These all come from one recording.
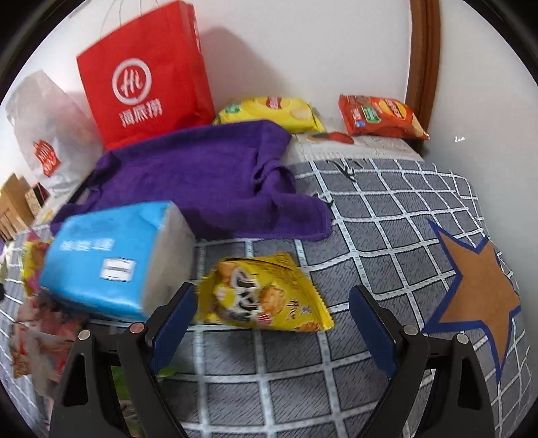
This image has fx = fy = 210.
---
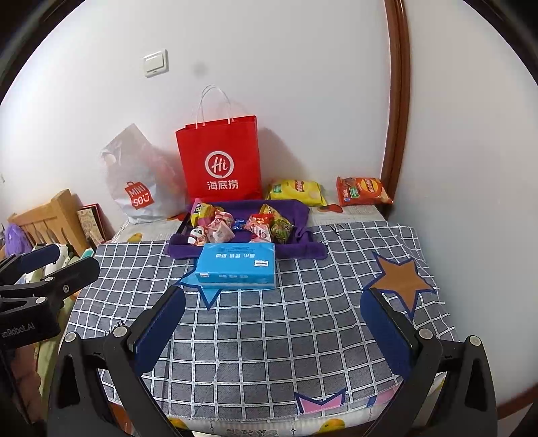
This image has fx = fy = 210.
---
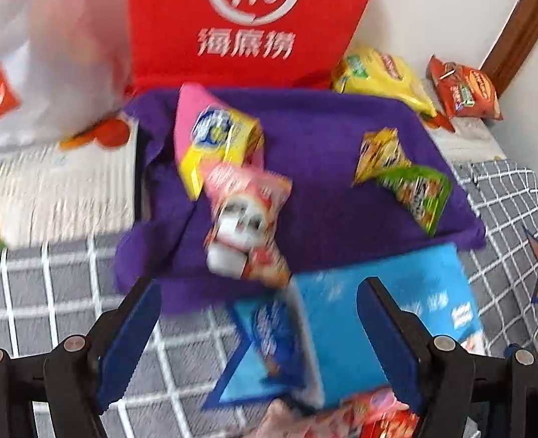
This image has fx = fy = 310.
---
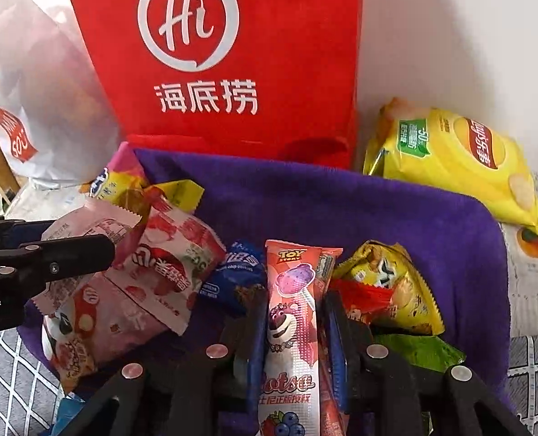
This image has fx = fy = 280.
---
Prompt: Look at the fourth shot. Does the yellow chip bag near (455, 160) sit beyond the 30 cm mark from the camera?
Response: no

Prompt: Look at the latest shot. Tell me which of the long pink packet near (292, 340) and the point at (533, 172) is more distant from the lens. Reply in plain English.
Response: Comparing the point at (533, 172) and the long pink packet near (292, 340), the more distant object is the point at (533, 172).

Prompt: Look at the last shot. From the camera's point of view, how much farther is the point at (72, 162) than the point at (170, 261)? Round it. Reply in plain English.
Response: The front-to-back separation from the point at (170, 261) back to the point at (72, 162) is 9 cm.

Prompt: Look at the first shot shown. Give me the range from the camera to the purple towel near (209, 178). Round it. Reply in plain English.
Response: From where the picture was taken, the purple towel near (209, 178) is about 24 cm away.

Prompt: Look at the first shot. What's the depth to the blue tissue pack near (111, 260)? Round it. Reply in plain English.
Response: The distance from the camera to the blue tissue pack near (111, 260) comes out to 10 cm.

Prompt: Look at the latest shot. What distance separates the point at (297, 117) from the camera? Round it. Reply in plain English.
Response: The point at (297, 117) is at a depth of 18 cm.

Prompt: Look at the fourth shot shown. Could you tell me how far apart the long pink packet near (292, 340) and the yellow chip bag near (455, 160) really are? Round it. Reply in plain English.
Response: The distance from the long pink packet near (292, 340) to the yellow chip bag near (455, 160) is 19 cm.

